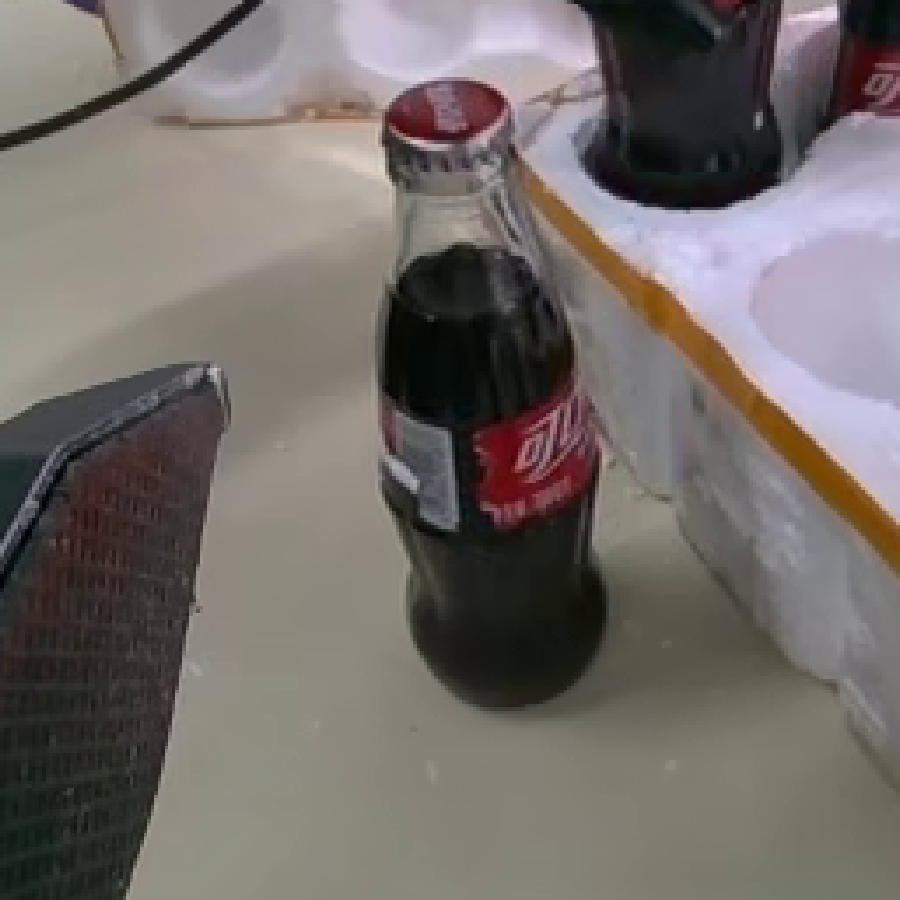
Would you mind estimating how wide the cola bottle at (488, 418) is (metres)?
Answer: Around 0.047 metres.
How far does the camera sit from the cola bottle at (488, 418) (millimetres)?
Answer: Around 313 millimetres.
